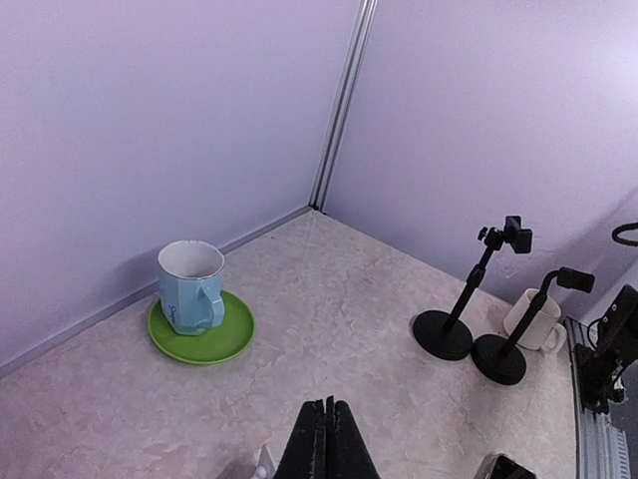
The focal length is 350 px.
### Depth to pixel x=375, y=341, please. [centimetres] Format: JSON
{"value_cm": 53.2}

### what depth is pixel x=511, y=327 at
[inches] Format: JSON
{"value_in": 23.8}

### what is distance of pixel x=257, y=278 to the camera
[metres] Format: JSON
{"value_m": 0.601}

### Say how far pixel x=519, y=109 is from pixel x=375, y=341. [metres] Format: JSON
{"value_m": 0.570}

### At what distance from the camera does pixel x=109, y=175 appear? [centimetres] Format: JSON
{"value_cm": 38.2}

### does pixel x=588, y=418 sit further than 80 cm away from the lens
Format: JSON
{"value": false}

